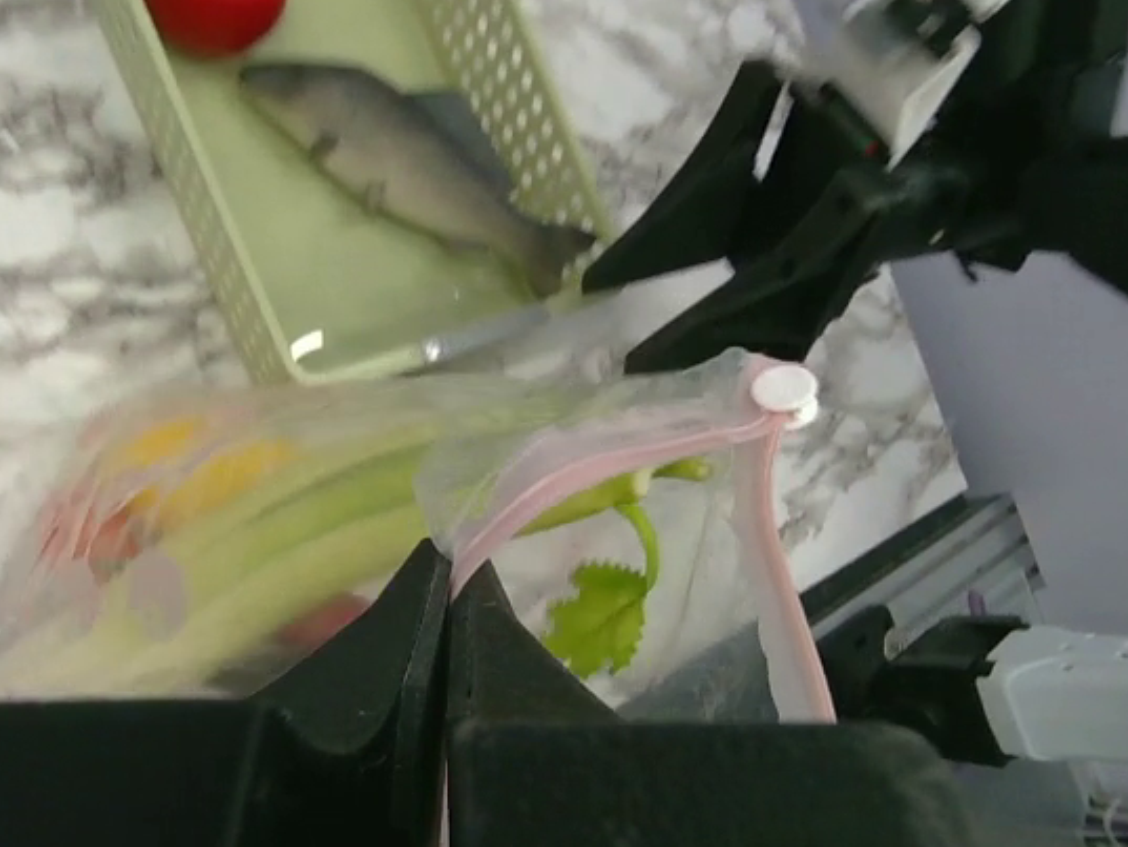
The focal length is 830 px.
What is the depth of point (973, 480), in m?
0.748
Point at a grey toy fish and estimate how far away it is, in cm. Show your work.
Pixel: (360, 129)
Endpoints: (272, 63), (559, 282)
Apparent span = √((559 − 272)² + (282 − 63)²) = 361 px
Physical span ≈ 19.5 cm
Distance from the camera = focal length × physical span / apparent span = 830 × 19.5 / 361 = 44.8 cm
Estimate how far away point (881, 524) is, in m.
0.660
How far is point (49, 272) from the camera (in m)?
0.396
